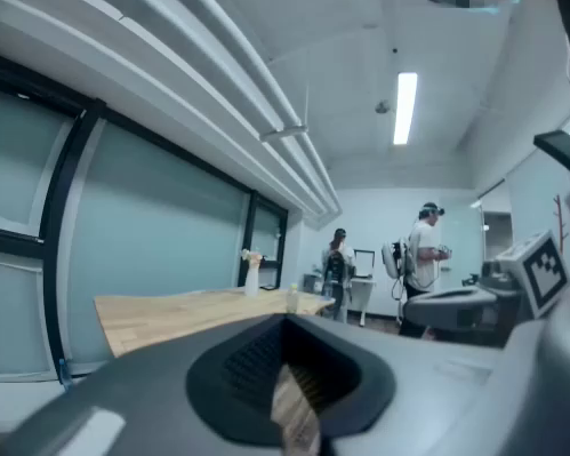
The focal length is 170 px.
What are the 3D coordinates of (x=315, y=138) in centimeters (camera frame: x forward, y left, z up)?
(303.0, -58.2, 167.6)

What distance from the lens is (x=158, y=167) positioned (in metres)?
1.050

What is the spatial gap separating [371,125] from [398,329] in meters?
3.253

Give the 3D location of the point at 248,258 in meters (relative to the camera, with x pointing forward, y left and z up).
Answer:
(1.186, 0.257, -0.217)

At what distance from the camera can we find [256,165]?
160.0 centimetres

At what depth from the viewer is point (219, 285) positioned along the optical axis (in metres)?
1.644

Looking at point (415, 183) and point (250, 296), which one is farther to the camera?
point (415, 183)

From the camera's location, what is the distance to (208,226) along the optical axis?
1507 millimetres

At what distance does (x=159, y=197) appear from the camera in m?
1.080

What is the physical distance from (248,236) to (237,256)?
265 mm

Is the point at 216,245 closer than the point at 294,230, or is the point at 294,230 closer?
the point at 216,245

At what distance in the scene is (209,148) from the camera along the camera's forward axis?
1164 millimetres

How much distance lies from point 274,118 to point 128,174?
1.104m

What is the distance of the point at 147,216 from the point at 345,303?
2.493 meters

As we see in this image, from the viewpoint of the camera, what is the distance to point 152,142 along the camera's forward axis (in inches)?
37.83

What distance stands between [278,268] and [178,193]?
181.5 centimetres

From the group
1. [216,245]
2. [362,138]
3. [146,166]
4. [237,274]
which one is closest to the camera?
[146,166]

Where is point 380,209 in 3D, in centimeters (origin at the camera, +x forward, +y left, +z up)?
(308.4, -184.1, 35.7)

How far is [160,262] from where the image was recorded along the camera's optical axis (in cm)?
109.6

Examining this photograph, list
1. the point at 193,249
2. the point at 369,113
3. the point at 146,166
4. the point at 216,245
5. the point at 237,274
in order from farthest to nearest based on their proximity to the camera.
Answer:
the point at 369,113
the point at 237,274
the point at 216,245
the point at 193,249
the point at 146,166

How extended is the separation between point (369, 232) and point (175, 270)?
3115 millimetres

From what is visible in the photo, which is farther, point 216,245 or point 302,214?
point 302,214

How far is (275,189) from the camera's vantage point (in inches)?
77.00
